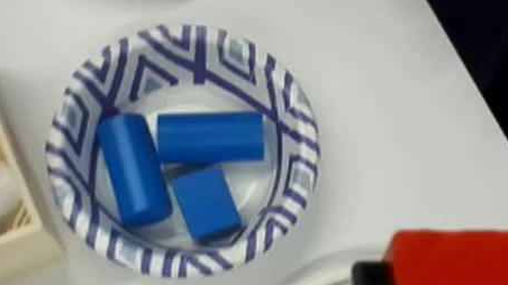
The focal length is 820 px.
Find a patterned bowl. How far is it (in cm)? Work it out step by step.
Position in the image: (175, 70)
Edges: (62, 103), (308, 201)
Span in the image = √((308 - 62)² + (201 - 103)²) = 265 px
Actual span ≈ 14.8 cm
Distance = focal length · actual span / span in the image = 820 · 14.8 / 265 = 45.8 cm
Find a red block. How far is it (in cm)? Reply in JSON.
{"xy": [470, 275], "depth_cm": 15.6}
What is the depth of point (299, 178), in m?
0.46
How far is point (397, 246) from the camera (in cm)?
15.9
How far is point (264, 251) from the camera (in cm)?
44.9
